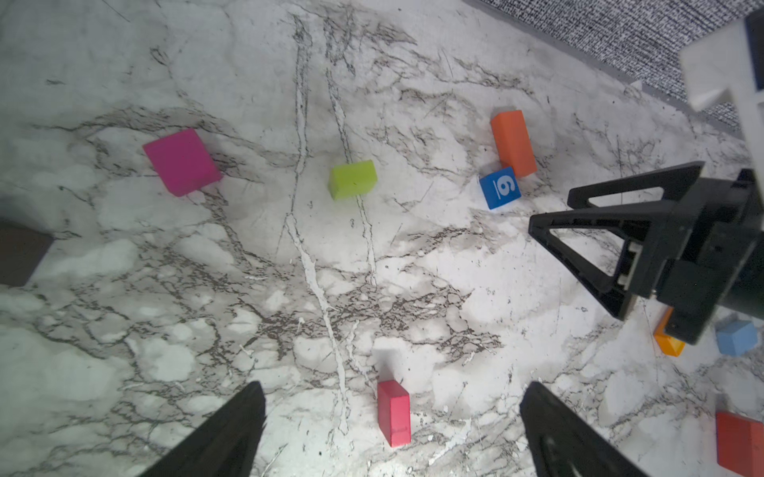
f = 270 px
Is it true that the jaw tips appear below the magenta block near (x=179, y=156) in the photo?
yes
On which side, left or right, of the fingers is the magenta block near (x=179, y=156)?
left
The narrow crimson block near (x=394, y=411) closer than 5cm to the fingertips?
no
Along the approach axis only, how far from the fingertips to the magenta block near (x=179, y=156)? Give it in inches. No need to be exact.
~4in
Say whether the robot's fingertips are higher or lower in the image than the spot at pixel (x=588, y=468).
higher
